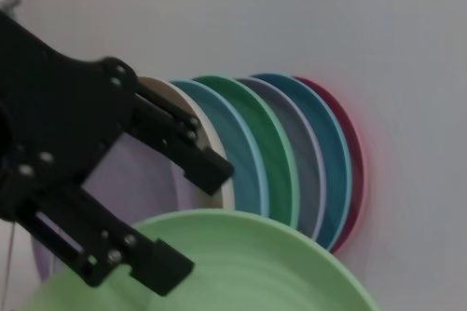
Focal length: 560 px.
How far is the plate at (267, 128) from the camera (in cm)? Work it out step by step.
Real size ≈ 12.7 cm
Opposite edges: (226, 78), (298, 213)
Apparent size = √((298 − 226)² + (213 − 78)²) = 153 px
Depth = focal length × real size / apparent size = 560 × 12.7 / 153 = 46.5 cm
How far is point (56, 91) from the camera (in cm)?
22.1
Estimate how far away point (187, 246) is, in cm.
30.0
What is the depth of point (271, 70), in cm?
58.2
